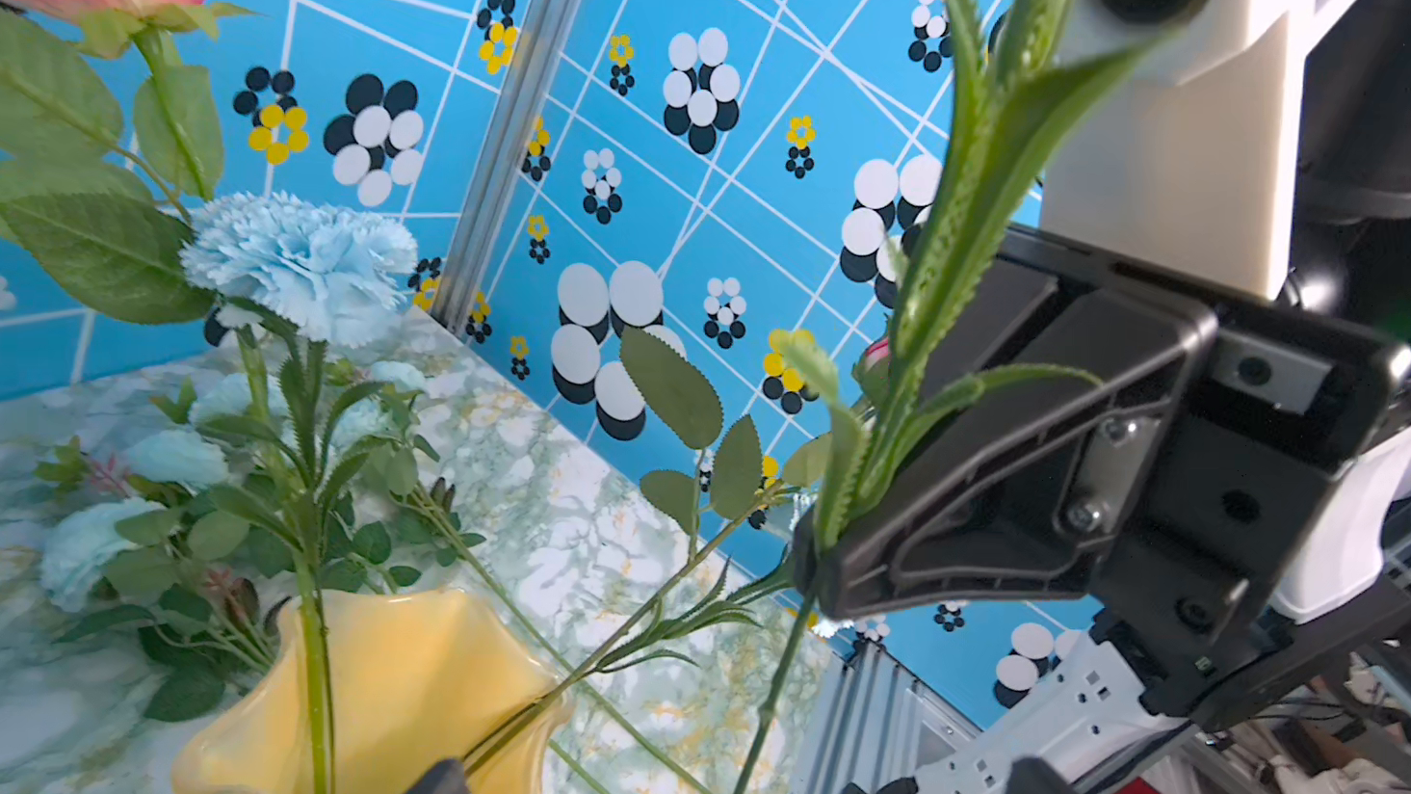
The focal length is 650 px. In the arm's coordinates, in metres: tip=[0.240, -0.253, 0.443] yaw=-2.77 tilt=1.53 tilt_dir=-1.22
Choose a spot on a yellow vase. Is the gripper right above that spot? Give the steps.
Yellow vase: pixel (392, 685)
Going straight down, the gripper lands: below the image
Error right in the image: about -0.064 m
Error up in the image: about 0.175 m
Image right, in the arm's axes = (cos(yaw), sin(yaw)) = (cos(-2.77), sin(-2.77)) = (-0.932, -0.363)
Image up, in the arm's axes = (-sin(yaw), cos(yaw)) = (0.363, -0.932)
Move = error right * image right + error up * image up = -0.064 * (-0.932, -0.363) + 0.175 * (0.363, -0.932) = (0.123, -0.140) m
New position = tip + move = (0.240, -0.253) + (0.123, -0.140) = (0.363, -0.393) m
Distance to move = sqrt(0.123^2 + (-0.140)^2) = 0.186 m
Lined up (within 0.02 m)? 0.186 >= 0.02, so no
